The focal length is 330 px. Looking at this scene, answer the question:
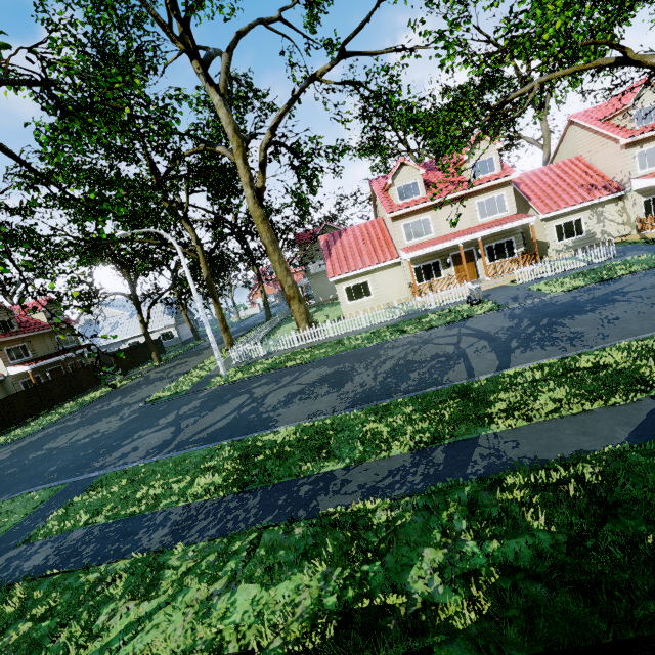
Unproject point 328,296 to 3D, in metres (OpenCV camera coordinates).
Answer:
(0.07, -4.01, 42.03)

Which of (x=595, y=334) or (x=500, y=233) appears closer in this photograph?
(x=595, y=334)

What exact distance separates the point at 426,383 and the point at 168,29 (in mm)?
25670

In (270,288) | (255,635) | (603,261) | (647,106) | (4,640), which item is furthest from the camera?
(270,288)

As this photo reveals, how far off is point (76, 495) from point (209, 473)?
449 cm

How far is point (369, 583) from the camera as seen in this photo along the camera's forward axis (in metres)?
4.13

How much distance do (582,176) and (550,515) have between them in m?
27.3

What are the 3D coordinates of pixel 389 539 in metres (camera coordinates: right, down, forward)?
(0.90, 3.08, 4.74)

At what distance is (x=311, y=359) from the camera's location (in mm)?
16828

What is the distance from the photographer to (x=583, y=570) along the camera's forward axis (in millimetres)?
3430

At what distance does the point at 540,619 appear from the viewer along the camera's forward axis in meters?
3.22

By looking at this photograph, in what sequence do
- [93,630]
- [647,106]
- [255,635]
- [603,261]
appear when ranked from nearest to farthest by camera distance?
[255,635] → [93,630] → [603,261] → [647,106]

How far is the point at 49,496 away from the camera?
391 inches

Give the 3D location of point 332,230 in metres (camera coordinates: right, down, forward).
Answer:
(0.57, -11.96, 40.50)

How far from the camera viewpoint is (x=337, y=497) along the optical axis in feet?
19.6

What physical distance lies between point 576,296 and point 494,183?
10.5 metres

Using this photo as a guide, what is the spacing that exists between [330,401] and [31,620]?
303 inches

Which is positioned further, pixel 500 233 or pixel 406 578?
pixel 500 233

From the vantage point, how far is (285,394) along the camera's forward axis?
42.0ft

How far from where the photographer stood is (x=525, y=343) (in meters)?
10.7

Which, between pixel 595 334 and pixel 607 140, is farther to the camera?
pixel 607 140

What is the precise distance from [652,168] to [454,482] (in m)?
27.4

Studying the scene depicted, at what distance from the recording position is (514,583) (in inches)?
138
